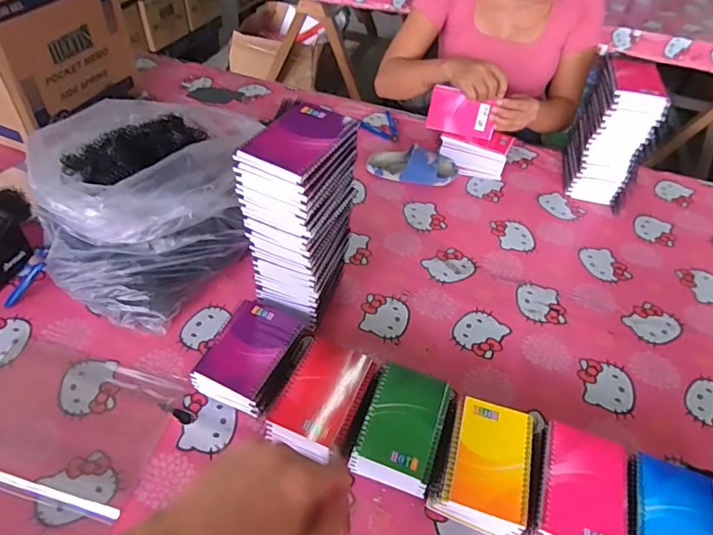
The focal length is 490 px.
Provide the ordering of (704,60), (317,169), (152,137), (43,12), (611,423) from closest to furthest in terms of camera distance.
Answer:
(317,169)
(611,423)
(152,137)
(43,12)
(704,60)

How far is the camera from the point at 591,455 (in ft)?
1.884

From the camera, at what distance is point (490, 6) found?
1.108 meters

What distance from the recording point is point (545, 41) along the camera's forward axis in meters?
1.120

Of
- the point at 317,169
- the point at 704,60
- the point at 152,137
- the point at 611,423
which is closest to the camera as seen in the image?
the point at 317,169

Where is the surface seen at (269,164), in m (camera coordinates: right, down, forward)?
(-0.092, -0.110, 0.523)

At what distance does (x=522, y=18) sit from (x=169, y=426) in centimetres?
107.7

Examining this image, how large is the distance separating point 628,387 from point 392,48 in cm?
87.1

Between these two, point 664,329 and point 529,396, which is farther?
point 664,329

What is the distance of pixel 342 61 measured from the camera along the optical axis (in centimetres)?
250.9

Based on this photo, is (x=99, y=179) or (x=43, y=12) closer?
(x=99, y=179)

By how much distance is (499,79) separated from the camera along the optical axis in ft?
3.096

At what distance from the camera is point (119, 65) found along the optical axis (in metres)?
1.123

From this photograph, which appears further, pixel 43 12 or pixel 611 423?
pixel 43 12

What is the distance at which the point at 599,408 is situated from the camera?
680 millimetres

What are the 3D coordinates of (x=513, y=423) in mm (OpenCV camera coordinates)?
(188, 187, 597)

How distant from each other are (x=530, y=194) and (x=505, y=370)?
45.2cm

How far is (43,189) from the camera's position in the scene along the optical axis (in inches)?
24.59

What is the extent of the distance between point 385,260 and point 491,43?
2.073 ft

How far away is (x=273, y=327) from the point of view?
745mm

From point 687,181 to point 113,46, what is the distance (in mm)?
1315

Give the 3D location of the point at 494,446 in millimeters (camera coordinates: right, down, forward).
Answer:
(159, 207, 574)

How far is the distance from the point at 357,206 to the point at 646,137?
0.536 metres
